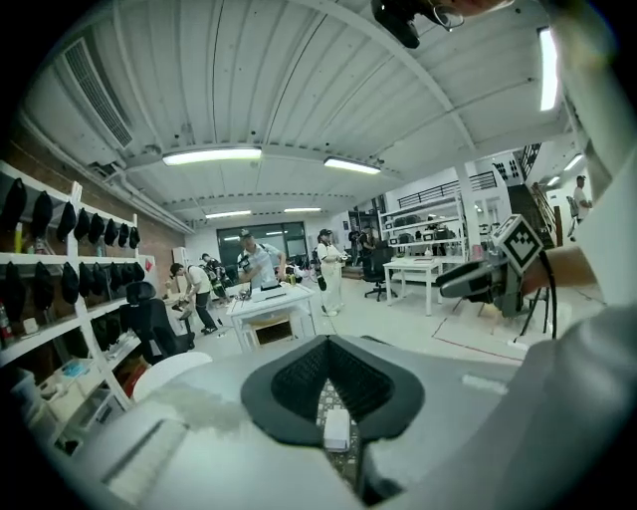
I want to know how far the surface at (439, 348) is from the camera.
That's 1.18 metres.

I want to know how far the surface at (372, 292) is from the camera.
That's 3.07 metres.

I want to know how far the surface at (314, 132) is from the camera.
That's 1.74 metres.

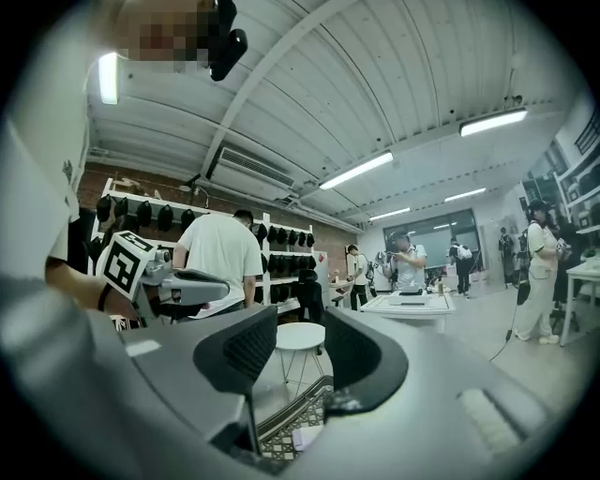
I want to know how far the surface at (263, 166) is from the camera.
That's 1.87 metres.

I want to know how far the surface at (338, 171) is from the camera.
That's 2.32 metres.

I want to know how far the surface at (274, 258) is from the camera.
That's 1.90 metres.

